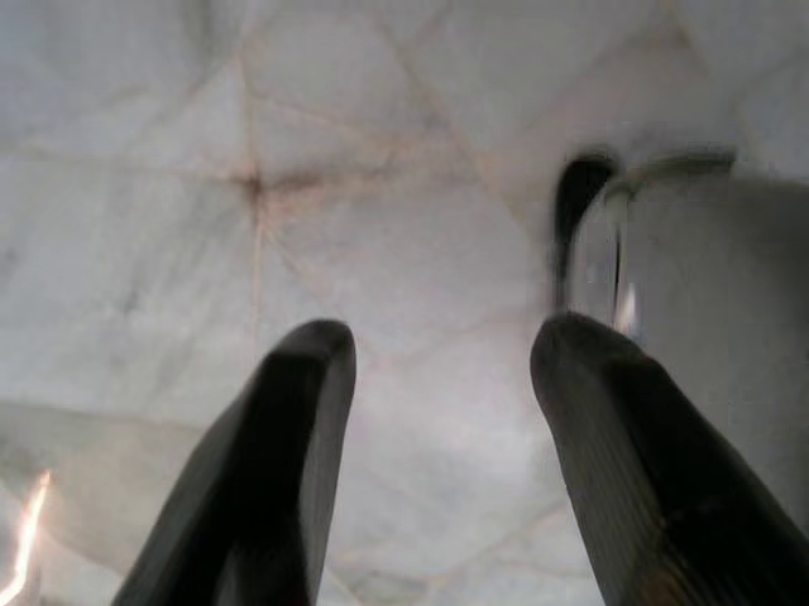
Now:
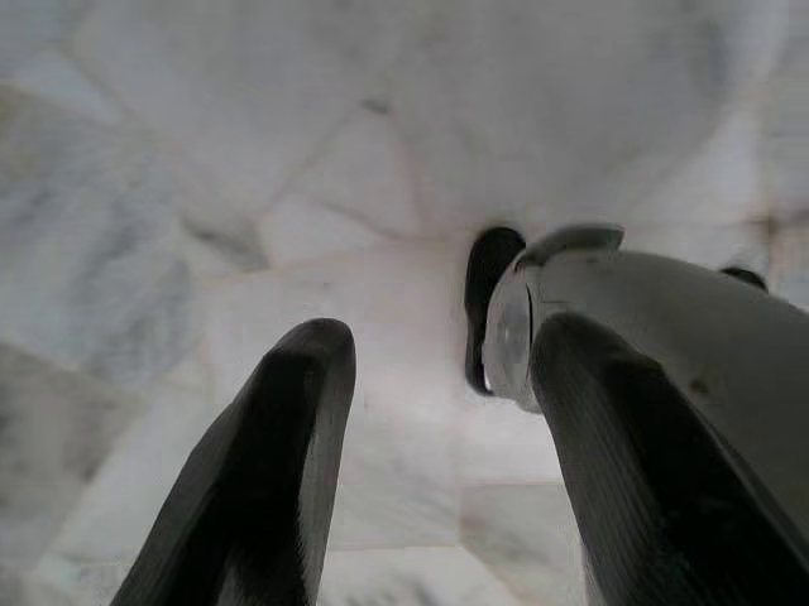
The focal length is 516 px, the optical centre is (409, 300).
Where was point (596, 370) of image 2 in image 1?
on the gripper
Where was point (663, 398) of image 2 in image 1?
on the gripper
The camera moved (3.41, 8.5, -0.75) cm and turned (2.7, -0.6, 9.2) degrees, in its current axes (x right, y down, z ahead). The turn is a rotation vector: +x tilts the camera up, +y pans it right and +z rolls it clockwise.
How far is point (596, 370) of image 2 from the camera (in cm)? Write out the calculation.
In image 1: it moves with the camera, so can't triangulate
Depth by eye ≈ 7.7 cm
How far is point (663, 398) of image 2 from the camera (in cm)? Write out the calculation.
In image 1: it moves with the camera, so can't triangulate
Depth by eye ≈ 6.8 cm
